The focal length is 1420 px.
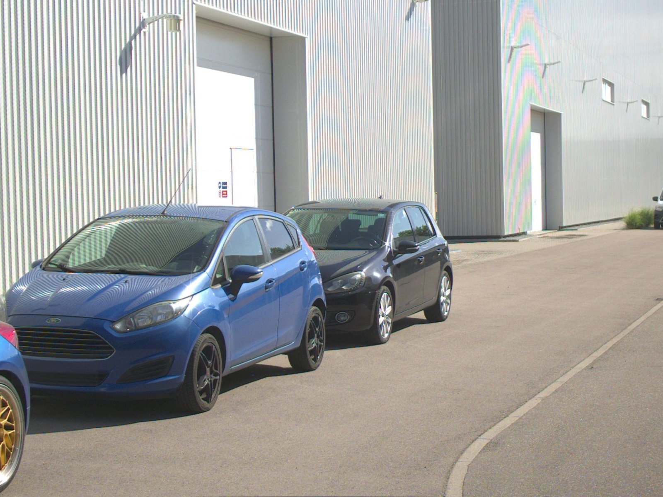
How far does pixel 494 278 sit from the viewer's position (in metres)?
25.1

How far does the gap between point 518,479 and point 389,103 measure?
23.1 metres

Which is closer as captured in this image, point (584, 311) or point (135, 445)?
point (135, 445)

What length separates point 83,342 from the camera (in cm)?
969

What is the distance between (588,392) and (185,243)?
395cm

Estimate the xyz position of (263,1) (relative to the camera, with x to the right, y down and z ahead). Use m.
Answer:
(-1.13, -4.11, 23.76)

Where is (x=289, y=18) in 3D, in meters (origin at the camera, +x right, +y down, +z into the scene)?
(-0.73, -4.02, 24.89)

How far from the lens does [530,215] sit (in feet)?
149

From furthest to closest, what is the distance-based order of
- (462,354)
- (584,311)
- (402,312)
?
1. (584,311)
2. (402,312)
3. (462,354)

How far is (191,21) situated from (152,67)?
2.76ft

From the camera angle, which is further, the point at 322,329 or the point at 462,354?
the point at 462,354

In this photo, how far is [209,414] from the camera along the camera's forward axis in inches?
400

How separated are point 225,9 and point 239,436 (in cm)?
1379

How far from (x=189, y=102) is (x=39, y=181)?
4559 mm

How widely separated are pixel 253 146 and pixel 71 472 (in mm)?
17180

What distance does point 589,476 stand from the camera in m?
7.90

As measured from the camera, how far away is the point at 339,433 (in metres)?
9.41

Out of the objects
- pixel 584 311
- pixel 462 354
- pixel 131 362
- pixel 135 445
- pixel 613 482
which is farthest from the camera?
pixel 584 311

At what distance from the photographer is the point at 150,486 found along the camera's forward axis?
779 centimetres

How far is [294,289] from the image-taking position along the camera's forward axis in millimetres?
11729

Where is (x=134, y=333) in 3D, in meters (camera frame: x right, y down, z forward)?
(-1.36, 0.58, 9.78)

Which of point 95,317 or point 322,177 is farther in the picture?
point 322,177

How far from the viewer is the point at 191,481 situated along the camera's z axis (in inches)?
310
